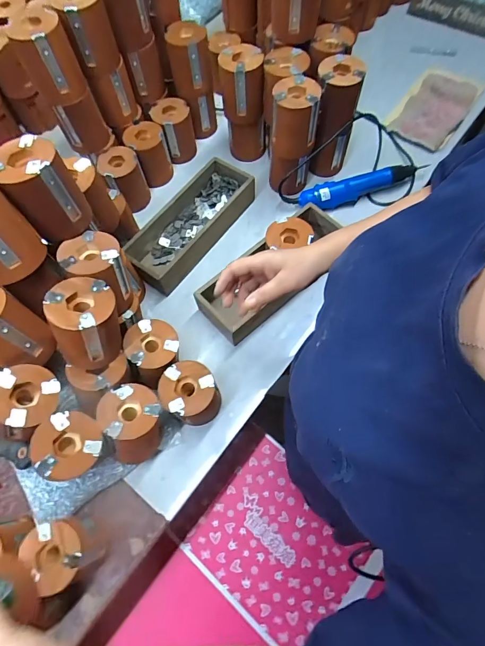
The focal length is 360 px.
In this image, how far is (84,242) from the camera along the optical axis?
1.613 ft

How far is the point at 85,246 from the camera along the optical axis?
1.621ft

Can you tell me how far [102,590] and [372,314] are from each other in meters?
0.540

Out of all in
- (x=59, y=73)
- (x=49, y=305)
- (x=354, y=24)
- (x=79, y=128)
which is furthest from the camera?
(x=354, y=24)

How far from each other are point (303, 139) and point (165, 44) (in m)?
0.334

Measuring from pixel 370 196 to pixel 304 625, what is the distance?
0.849 m

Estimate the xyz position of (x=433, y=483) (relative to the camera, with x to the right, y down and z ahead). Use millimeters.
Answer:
(98, 82, 185)

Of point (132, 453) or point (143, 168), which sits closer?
point (132, 453)

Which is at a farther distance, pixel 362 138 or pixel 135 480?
pixel 362 138

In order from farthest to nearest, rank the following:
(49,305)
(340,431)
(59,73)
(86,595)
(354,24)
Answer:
(354,24) > (59,73) > (86,595) > (49,305) > (340,431)

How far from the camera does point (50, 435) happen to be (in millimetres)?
444

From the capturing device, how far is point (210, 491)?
0.773 metres

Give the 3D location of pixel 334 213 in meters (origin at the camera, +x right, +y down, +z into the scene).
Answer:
(0.189, -0.227, 0.751)

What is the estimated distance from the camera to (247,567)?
2.360 ft

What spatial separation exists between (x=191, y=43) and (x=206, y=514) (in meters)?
0.921

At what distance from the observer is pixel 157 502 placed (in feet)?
1.793

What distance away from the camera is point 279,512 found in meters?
0.756

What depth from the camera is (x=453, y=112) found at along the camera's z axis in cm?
85.3

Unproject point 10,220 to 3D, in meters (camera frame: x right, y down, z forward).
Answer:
(-0.264, -0.116, 0.413)

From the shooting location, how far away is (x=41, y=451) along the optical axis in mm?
433

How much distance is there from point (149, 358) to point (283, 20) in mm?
625

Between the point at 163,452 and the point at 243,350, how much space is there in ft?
0.691

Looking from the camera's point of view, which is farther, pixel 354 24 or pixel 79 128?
pixel 354 24
